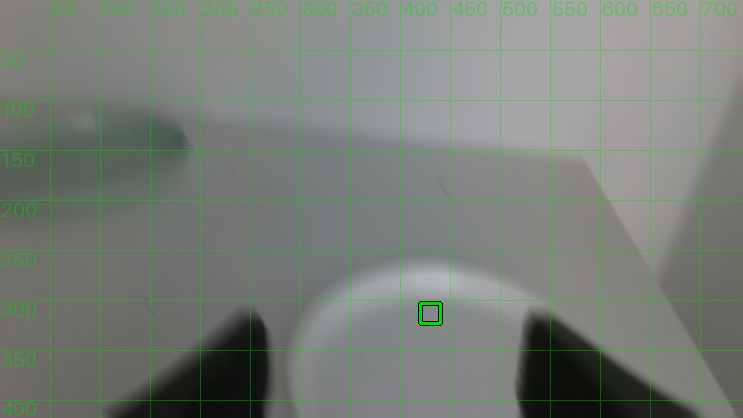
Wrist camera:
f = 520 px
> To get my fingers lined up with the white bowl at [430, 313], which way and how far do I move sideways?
34 millimetres to the right.
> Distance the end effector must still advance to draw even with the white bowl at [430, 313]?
224 millimetres.
